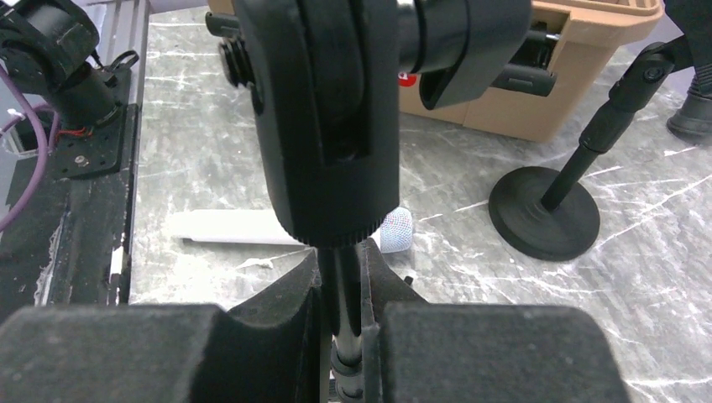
Q1. Does the white microphone lie left or right of the jaws?
A1. left

Q2. how far forward along the tool axis is the white microphone relative to the finger tips
In inches, please. A rough figure will do.
A2. 5

